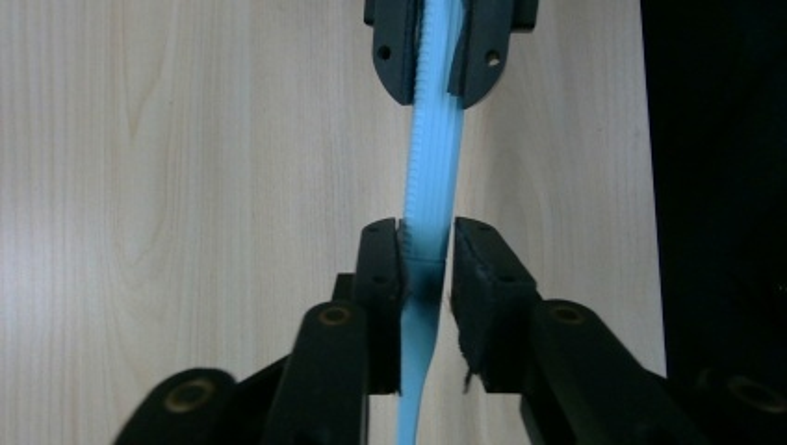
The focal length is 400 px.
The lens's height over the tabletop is 19.2 cm.
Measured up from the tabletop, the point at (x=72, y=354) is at 0.0 cm.
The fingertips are 7.8 cm off the tabletop.
